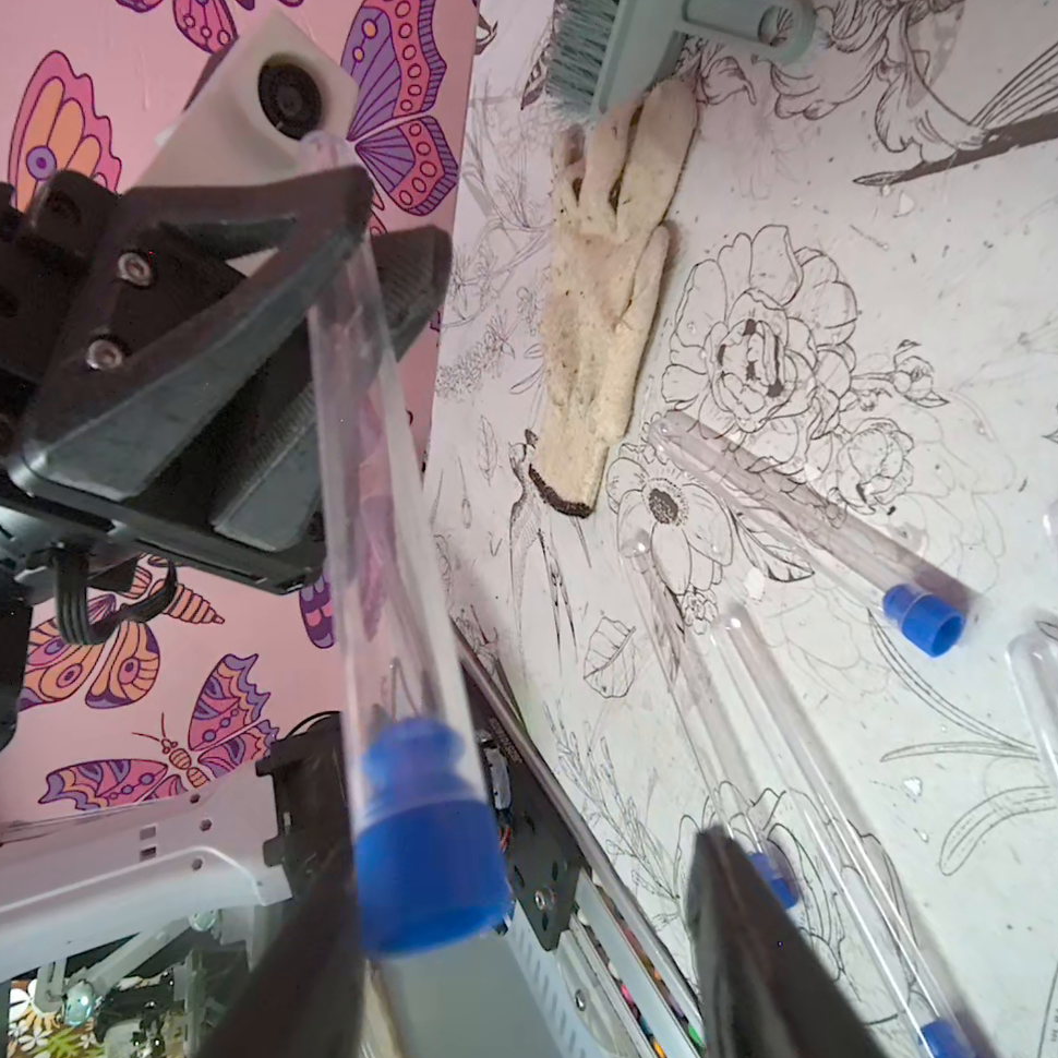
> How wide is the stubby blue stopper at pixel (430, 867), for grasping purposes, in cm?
approximately 1.5cm
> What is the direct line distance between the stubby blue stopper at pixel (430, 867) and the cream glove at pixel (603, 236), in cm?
approximately 34.9cm
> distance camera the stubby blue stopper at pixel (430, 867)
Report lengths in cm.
approximately 7.5cm
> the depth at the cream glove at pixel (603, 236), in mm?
approximately 386mm
